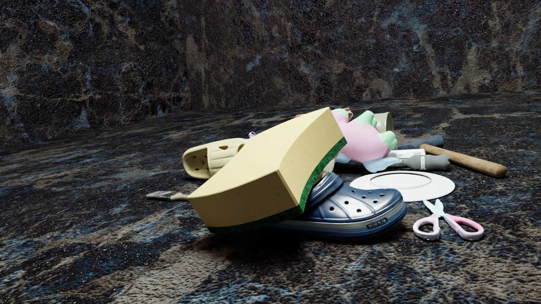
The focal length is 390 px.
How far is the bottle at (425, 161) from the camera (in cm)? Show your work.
Edges: (393, 165), (449, 165)
True size ≈ 13.2 cm
Apparent size = 449 - 393 = 56 px
Depth = focal length * true size / apparent size = 390 * 13.2 / 56 = 91.9 cm
